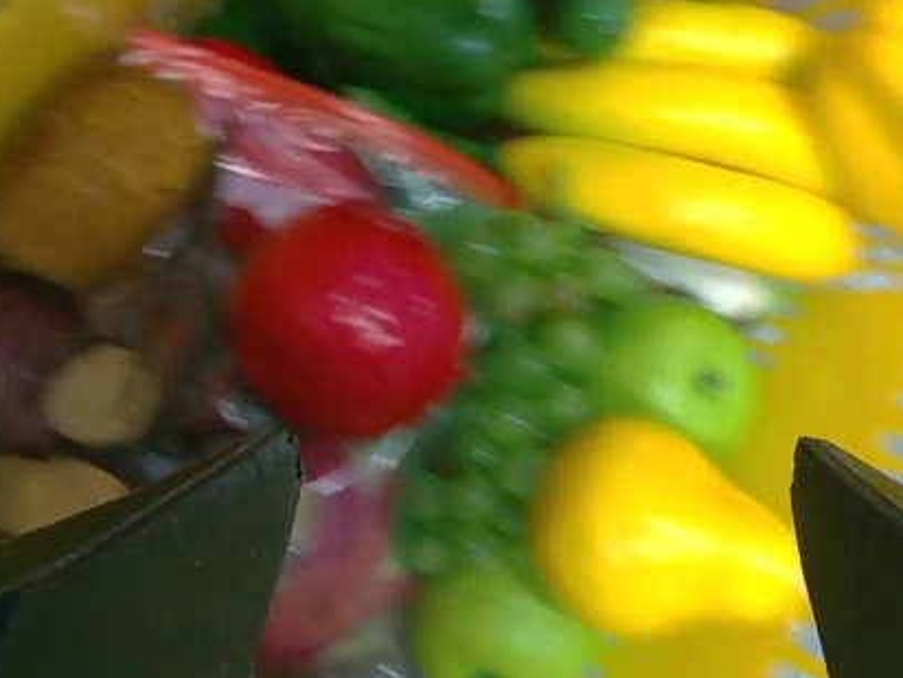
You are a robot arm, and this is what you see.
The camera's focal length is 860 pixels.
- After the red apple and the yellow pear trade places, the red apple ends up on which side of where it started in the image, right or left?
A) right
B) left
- A
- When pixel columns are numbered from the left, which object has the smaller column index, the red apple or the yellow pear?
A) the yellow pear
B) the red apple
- B
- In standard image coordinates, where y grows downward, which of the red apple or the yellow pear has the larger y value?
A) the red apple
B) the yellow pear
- B
